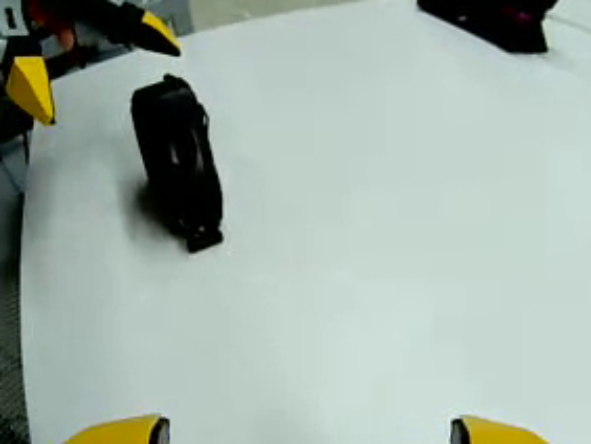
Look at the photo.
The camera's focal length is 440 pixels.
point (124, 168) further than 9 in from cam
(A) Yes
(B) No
A
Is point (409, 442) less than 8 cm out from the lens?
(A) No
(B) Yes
A
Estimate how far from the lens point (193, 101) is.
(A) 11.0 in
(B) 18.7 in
A
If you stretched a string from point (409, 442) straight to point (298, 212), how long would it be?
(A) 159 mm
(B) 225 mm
A
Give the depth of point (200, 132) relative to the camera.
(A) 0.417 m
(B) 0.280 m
B
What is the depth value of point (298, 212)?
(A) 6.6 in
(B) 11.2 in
B
